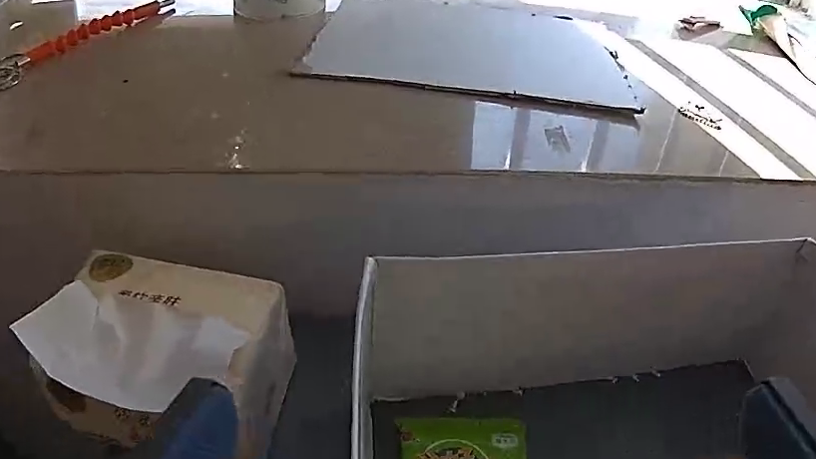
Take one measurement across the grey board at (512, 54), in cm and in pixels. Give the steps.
Physical size ≈ 27.6 cm
Opposite edges: (320, 30), (624, 69)
Size in pixels = √((624 - 320)² + (69 - 30)²) = 306 px
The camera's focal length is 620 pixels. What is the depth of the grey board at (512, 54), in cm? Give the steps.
Distance = focal length · physical size / size in pixels = 620 · 27.6 / 306 = 55.9 cm
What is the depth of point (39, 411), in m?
0.432
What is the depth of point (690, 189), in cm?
41.7
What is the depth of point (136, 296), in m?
0.297
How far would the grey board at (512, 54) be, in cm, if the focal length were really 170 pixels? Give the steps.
Distance = focal length · physical size / size in pixels = 170 · 27.6 / 306 = 15.3 cm
